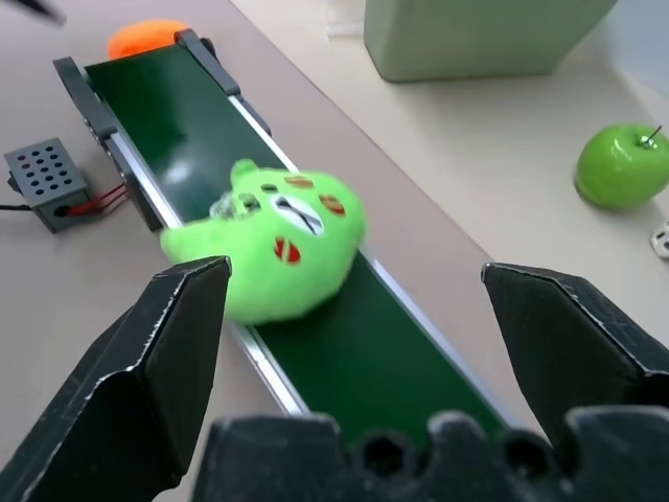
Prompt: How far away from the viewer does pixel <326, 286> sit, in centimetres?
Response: 20.8

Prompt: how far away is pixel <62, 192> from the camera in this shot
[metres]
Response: 0.275

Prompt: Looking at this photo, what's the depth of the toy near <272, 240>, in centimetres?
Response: 19.7

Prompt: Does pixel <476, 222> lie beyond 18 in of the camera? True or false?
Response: false

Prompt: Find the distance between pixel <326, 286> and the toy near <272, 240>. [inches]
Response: 1.4

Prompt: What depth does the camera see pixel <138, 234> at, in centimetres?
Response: 30.4

